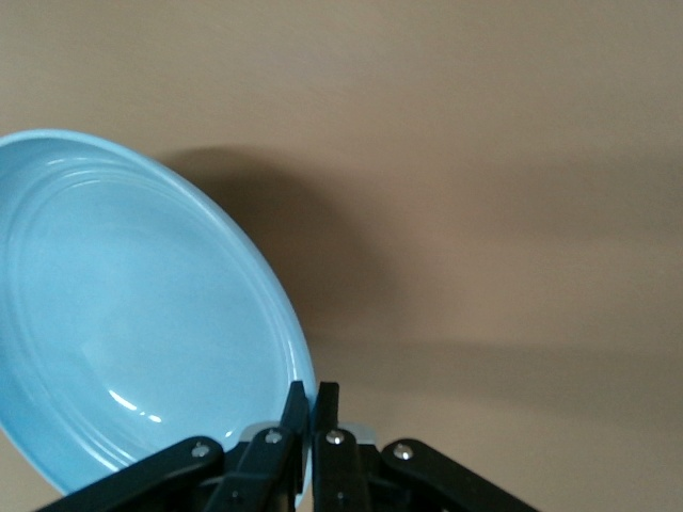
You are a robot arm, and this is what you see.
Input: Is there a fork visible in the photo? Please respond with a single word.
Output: No
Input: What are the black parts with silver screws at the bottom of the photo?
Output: The fingers of a gripper
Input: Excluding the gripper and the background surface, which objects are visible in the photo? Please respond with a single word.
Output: Plate
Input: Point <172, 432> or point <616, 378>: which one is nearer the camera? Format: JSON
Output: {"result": "point <616, 378>"}
